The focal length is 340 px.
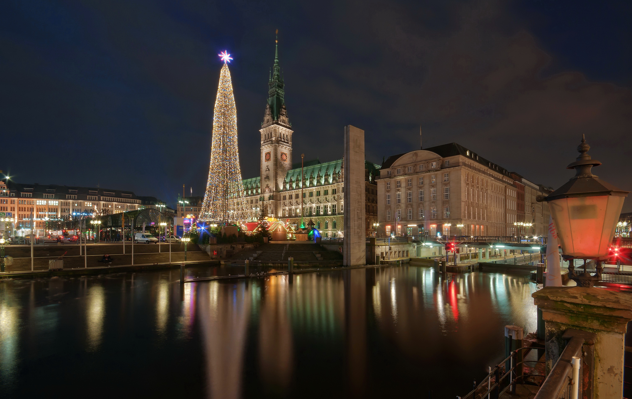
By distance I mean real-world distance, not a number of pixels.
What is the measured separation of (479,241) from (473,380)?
47.2 metres

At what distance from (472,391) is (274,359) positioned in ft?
24.4

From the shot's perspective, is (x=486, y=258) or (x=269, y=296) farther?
(x=486, y=258)

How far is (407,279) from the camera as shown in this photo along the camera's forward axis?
36500 mm

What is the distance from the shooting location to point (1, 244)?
4019 cm

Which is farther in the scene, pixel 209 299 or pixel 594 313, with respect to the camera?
pixel 209 299

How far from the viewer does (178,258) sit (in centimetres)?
4822

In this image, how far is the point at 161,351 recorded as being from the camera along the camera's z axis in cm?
1361

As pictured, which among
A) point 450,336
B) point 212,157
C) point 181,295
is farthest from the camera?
point 212,157

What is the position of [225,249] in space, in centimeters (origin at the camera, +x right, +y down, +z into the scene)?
(-1414, 785, 5325)

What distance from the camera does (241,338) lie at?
15.2 meters

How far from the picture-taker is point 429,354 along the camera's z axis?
531 inches

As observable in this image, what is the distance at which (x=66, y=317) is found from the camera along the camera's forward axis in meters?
18.7

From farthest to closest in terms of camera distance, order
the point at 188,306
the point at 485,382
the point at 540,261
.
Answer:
the point at 540,261
the point at 188,306
the point at 485,382

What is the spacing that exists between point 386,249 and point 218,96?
33886mm

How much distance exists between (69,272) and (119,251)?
11040 mm

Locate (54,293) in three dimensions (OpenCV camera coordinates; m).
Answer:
(-19.38, 6.99, 25.28)

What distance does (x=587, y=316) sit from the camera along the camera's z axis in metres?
4.15

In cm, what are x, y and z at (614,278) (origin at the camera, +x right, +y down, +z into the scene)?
(2994, 791, 3425)

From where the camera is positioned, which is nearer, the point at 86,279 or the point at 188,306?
the point at 188,306

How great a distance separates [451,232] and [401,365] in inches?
2687

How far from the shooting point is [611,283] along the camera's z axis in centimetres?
2883

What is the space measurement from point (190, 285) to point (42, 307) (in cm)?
1108
